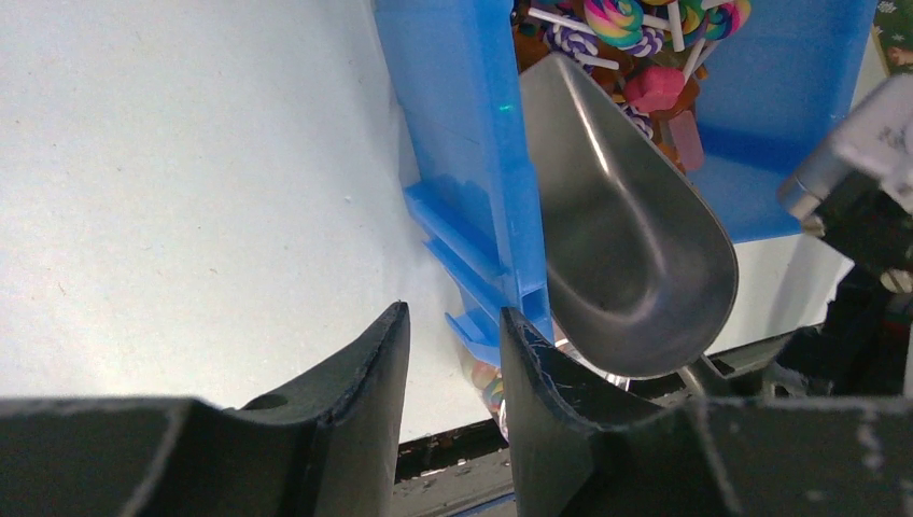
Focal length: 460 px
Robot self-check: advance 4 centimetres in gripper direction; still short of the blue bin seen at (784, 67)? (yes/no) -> Yes
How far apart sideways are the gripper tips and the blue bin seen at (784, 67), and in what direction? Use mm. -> 130 millimetres to the right, more or less.
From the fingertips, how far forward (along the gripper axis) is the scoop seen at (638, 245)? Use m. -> The scoop seen at (638, 245): 0.059 metres.
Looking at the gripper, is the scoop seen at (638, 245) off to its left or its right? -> From what I can see, right.
